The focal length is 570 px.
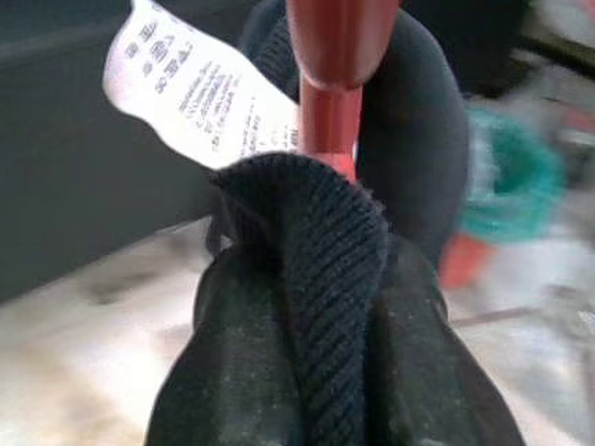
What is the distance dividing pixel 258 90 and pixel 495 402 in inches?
2.70

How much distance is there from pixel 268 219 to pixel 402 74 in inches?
2.09

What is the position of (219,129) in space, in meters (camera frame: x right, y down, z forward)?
(-0.015, -0.017, 0.104)

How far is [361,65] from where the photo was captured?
0.235ft

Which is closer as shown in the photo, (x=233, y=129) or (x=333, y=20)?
(x=333, y=20)

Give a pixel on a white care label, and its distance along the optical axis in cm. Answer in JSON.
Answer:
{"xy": [193, 79], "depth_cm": 10.8}

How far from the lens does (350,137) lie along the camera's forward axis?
8.2cm

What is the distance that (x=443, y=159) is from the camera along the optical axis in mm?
119

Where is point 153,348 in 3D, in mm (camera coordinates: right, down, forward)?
(-232, 202, 892)

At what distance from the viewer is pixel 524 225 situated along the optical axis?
0.85 meters

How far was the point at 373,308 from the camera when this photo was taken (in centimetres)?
6.6

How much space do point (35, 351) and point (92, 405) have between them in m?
0.14

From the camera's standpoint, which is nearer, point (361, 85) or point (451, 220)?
point (361, 85)

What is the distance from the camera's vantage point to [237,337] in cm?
6.0

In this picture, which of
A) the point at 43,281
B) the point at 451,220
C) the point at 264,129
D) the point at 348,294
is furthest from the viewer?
the point at 43,281

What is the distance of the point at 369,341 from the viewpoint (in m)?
0.06

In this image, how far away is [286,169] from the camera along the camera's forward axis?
7.2cm
